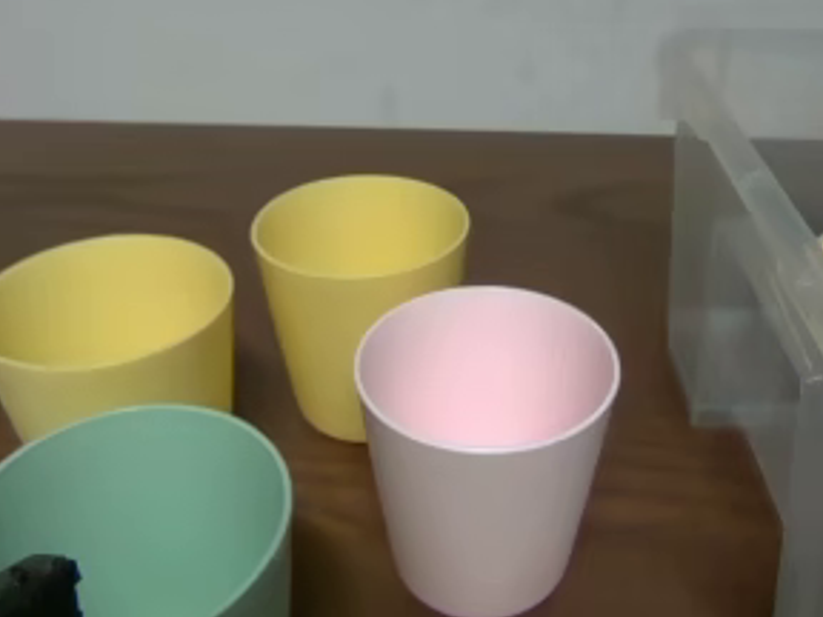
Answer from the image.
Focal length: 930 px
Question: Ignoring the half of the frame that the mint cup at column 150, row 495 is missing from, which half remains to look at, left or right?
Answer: left

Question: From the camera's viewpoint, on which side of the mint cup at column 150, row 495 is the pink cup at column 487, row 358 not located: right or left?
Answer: left

